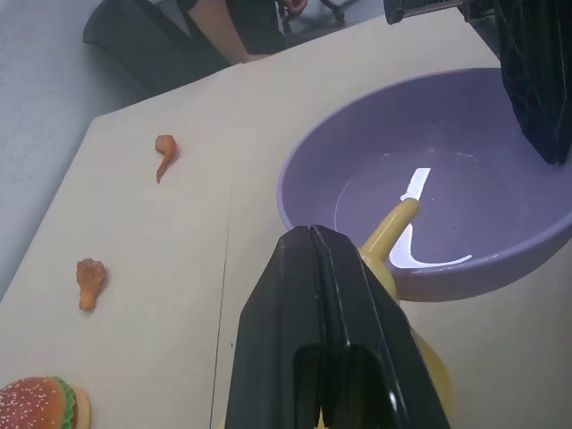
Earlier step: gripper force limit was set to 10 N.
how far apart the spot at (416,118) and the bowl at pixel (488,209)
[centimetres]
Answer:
7.1 cm
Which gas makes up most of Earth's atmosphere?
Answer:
Nitrogen
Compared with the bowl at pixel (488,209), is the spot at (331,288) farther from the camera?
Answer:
no
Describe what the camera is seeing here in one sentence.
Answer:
A dark gripper is around a yellow object beside a large purple bowl on a pale table, with a toy burger and two small food-like items off to the left.
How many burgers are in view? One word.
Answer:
One
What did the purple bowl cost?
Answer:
Can't tell from the photo
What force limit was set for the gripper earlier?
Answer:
10 N
